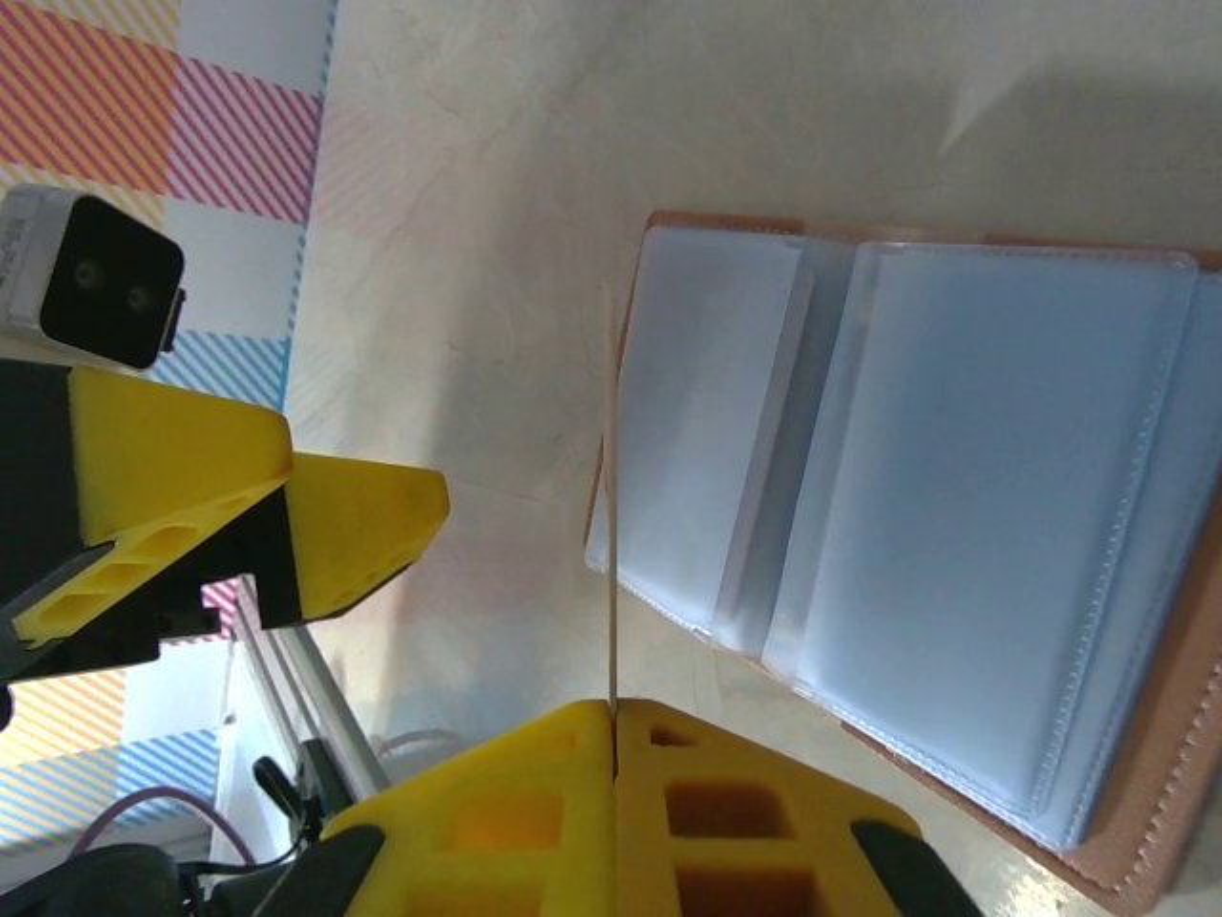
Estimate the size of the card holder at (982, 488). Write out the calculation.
Real span ≈ 9.7 cm
Edges: (935, 773), (1063, 249)
Span in the image = √((1063 - 935)² + (773 - 249)²) = 539 px
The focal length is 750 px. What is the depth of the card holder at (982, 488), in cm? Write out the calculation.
Depth = focal length × real span / span in the image = 750 × 9.7 / 539 = 13.5 cm
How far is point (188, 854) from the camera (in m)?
0.597
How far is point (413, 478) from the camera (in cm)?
24.4
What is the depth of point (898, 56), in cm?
15.9
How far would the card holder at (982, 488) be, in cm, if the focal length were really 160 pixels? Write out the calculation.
Depth = focal length × real span / span in the image = 160 × 9.7 / 539 = 2.9 cm
